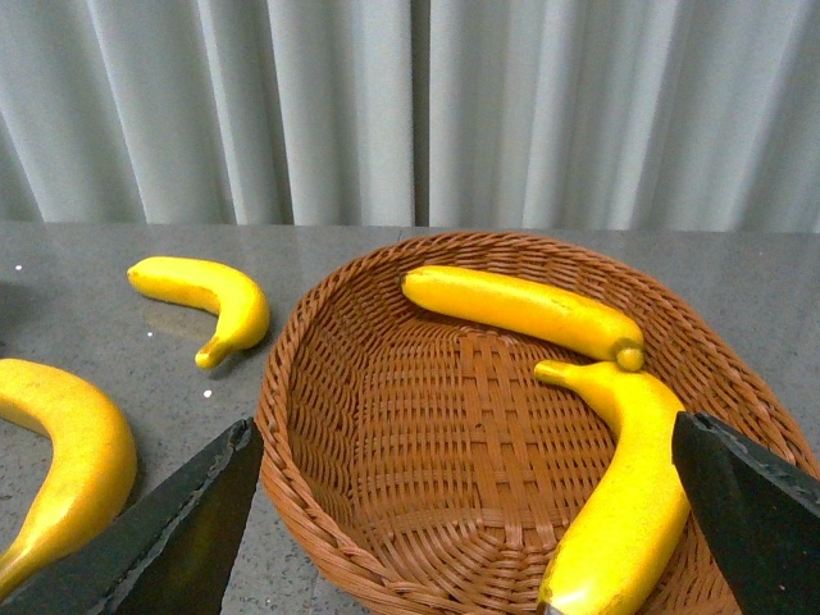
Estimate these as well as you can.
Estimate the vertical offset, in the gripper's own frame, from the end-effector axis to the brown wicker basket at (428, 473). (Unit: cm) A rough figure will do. down 15 cm
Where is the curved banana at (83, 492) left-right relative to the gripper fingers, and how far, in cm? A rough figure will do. left 16 cm
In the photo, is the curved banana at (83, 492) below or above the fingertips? below
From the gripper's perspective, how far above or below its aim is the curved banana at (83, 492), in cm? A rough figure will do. down 12 cm
